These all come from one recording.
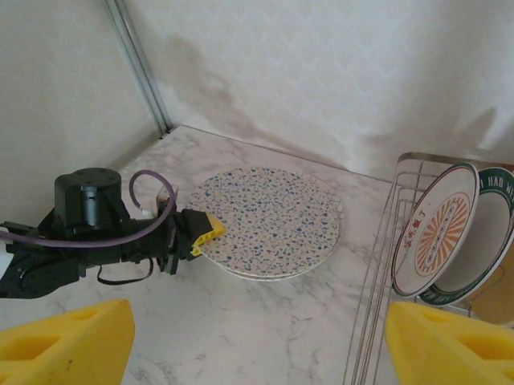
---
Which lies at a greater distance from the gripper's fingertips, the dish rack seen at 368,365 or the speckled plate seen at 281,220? the speckled plate
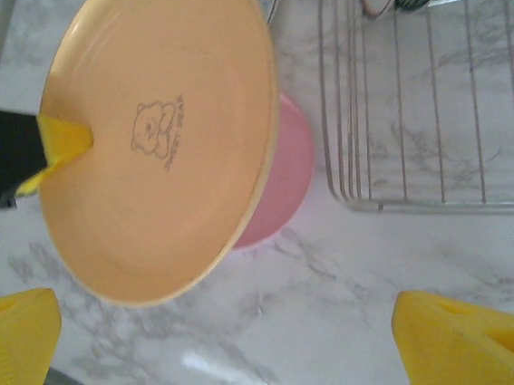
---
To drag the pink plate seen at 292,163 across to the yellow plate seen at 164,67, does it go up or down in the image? up
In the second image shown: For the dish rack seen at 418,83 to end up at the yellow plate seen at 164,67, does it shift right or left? left
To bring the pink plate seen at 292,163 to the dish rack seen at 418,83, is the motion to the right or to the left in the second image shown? right
